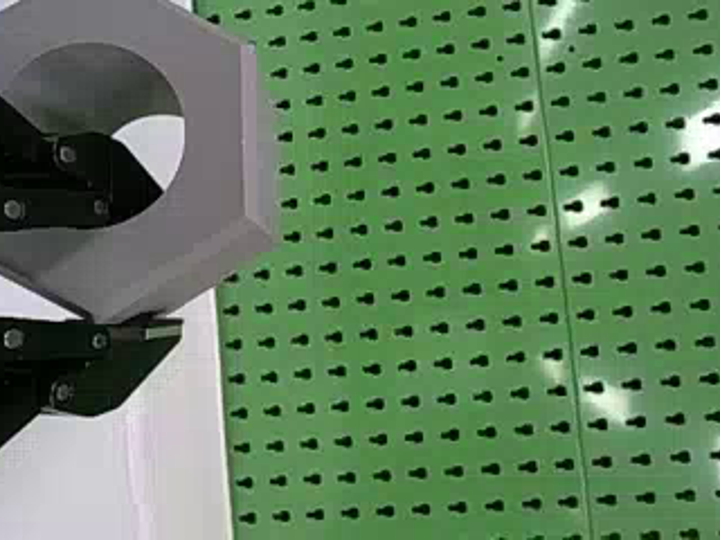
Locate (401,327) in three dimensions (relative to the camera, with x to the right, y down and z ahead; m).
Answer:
(0.058, 0.080, 0.677)

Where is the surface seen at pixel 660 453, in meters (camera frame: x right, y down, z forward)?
(0.392, 0.240, 0.614)

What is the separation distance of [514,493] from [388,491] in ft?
0.555

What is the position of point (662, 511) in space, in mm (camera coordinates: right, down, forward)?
(392, 314, 607)

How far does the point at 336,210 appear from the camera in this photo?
70.3 centimetres

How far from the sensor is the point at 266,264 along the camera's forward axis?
71.2cm

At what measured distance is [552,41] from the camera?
0.671m

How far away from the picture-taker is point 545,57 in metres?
0.675

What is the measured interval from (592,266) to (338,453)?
0.433 metres

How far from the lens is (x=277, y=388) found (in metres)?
0.695

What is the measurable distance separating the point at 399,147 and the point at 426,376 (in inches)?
12.85

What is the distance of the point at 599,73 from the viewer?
662 millimetres

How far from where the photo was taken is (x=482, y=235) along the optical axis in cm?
67.0

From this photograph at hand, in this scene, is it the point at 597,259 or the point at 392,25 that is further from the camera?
the point at 392,25

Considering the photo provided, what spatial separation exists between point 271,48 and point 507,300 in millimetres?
507

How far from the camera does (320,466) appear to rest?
0.678m

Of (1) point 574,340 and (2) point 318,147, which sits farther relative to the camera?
(2) point 318,147

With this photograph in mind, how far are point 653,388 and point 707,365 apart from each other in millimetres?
75

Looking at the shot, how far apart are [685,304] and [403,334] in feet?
1.241

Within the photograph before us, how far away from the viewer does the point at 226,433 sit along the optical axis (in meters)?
0.699

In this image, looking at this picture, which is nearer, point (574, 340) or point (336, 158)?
point (574, 340)
